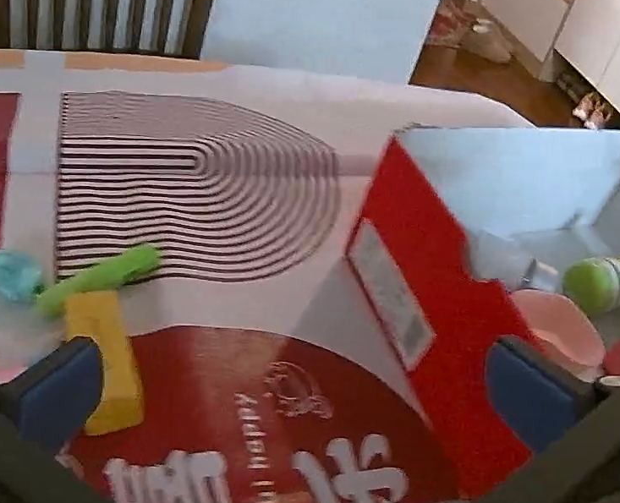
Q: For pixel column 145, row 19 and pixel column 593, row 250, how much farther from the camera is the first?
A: About 64.7 centimeters
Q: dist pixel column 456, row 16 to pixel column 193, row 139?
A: About 274.8 centimeters
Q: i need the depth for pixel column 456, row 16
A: About 288.7 centimeters
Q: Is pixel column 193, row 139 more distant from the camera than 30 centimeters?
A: Yes
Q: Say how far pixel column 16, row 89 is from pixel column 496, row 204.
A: About 41.6 centimeters
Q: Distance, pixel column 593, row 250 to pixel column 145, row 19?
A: About 99.6 centimeters
